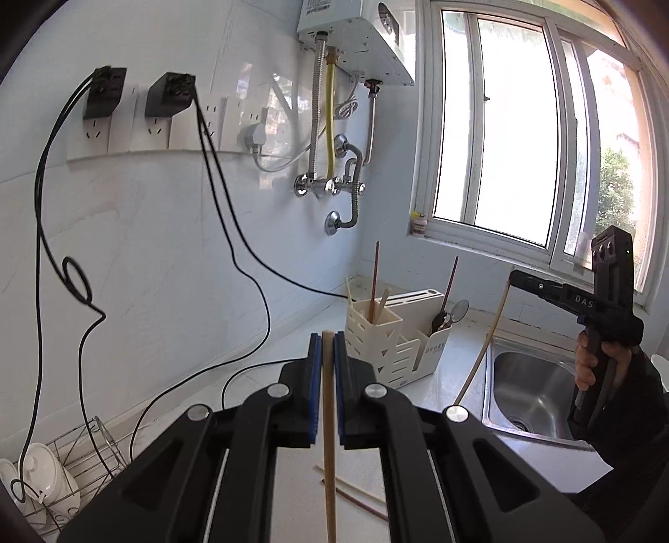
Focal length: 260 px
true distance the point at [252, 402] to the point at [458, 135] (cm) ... 93.4
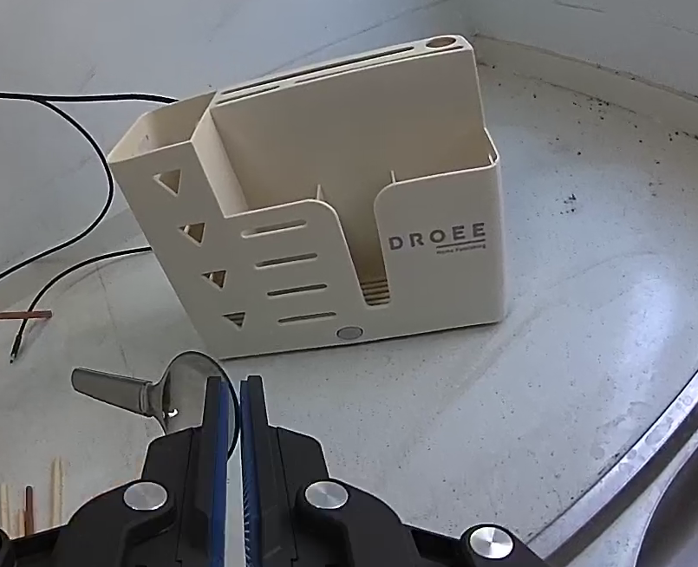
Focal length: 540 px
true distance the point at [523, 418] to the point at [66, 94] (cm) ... 47.8
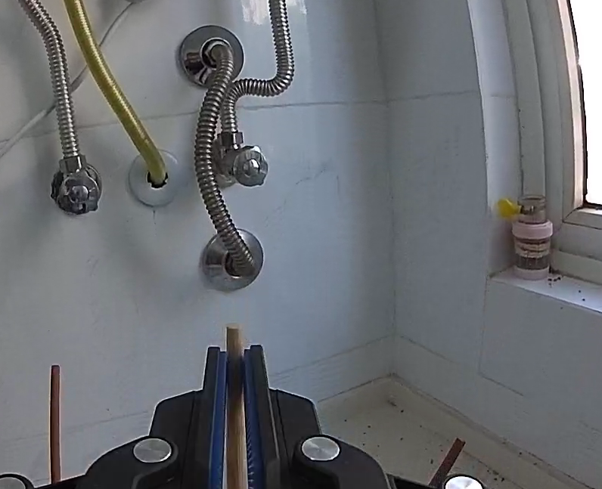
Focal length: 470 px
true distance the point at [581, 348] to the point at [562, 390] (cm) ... 5.0
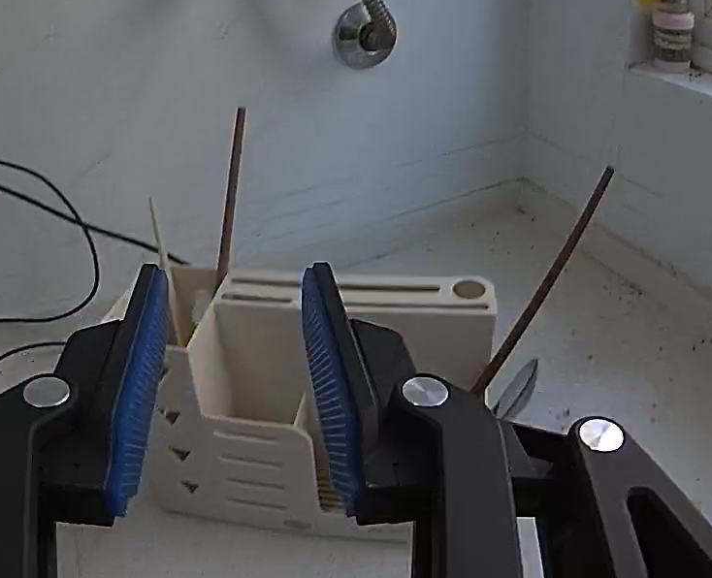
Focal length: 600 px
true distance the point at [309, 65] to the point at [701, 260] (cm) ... 43.1
